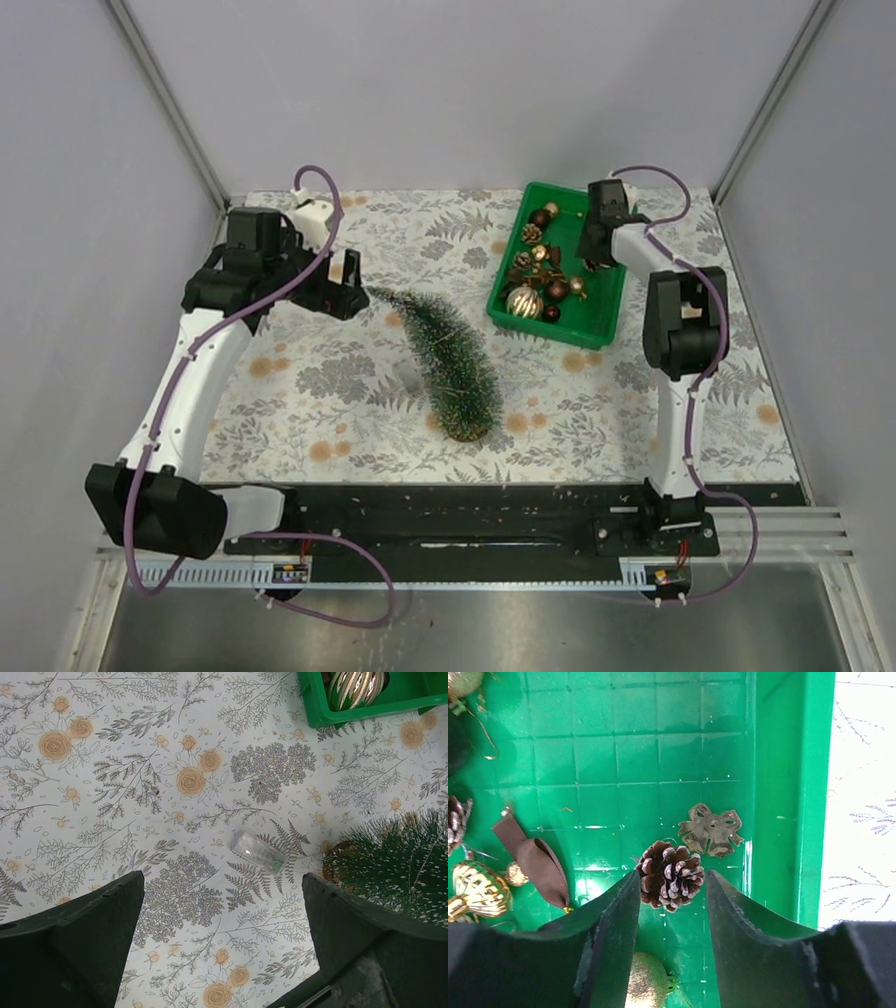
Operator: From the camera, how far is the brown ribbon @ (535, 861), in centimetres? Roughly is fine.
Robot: Depth: 16 cm.
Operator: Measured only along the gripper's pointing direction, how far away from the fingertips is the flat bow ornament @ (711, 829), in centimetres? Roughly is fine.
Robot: Approximately 3 cm.
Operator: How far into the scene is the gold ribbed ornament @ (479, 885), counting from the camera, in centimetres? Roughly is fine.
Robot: It's about 15 cm away.
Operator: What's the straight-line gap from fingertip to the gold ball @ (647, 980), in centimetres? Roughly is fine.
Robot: The gold ball @ (647, 980) is 6 cm away.
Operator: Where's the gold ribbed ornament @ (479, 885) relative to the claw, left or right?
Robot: Left, that's it.
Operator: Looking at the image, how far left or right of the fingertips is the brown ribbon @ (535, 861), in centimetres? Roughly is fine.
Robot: Roughly 8 cm to the left.
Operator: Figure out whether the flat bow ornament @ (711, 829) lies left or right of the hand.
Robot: Right.
